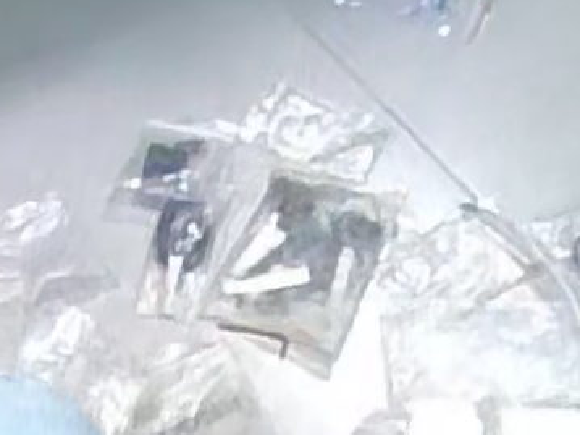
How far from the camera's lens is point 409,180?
897 millimetres

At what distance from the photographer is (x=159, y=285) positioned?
82.9cm

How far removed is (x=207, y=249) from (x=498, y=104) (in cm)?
42.7

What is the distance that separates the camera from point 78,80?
120.7 cm

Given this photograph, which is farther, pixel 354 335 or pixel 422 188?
pixel 422 188

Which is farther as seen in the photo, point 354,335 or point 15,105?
point 15,105

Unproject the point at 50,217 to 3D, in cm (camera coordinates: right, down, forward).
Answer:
(-16.0, 0.0, 84.1)

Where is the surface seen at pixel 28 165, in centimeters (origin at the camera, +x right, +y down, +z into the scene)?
(-26.8, -5.3, 128.9)

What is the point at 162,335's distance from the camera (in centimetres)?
80.7

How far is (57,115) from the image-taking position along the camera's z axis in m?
1.262

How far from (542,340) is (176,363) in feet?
0.782

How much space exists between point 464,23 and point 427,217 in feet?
0.833

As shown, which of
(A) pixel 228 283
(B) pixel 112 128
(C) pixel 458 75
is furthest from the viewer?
(B) pixel 112 128

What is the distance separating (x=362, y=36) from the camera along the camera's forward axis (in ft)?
3.515

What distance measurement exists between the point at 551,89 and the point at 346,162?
1.079 ft

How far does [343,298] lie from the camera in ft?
2.698

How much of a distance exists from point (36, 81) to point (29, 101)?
29 mm

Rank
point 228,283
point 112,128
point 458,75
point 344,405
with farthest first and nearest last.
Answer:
1. point 112,128
2. point 458,75
3. point 228,283
4. point 344,405

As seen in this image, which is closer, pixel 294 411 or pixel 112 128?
pixel 294 411

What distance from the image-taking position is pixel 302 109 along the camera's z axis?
0.939 m

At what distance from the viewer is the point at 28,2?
1086 mm

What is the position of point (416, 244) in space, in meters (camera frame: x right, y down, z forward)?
(0.085, 0.019, 0.864)

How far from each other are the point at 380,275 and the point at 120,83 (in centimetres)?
46.2
